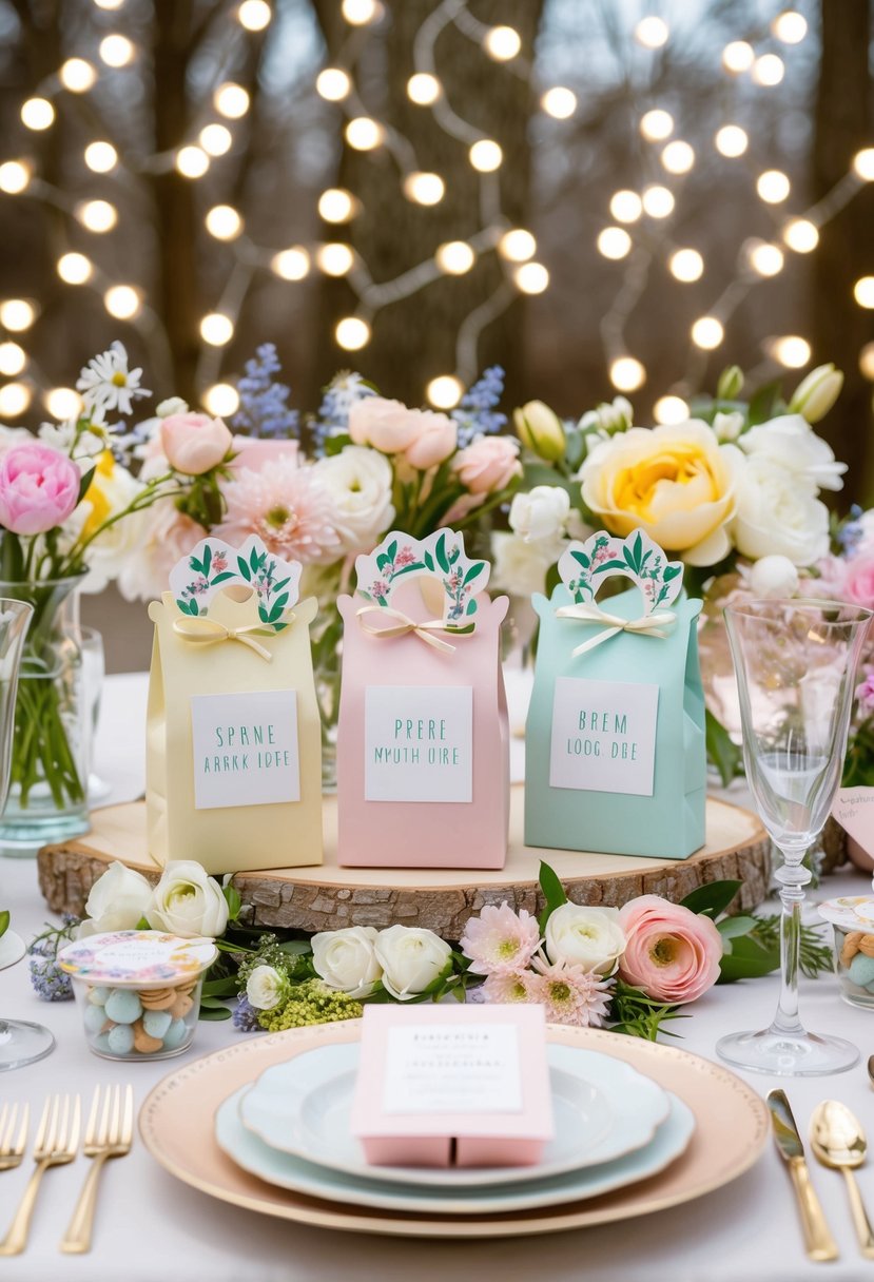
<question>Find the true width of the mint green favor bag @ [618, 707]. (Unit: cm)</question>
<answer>11.6 centimeters</answer>
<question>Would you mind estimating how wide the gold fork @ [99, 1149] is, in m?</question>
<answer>0.021 meters</answer>
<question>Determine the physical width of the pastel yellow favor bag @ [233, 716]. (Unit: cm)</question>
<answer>11.2 centimeters</answer>
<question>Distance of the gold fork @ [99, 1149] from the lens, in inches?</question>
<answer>45.0 inches</answer>
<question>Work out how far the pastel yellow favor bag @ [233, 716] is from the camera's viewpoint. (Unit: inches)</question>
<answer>56.2 inches</answer>
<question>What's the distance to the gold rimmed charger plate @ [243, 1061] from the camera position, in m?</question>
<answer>1.205 meters</answer>
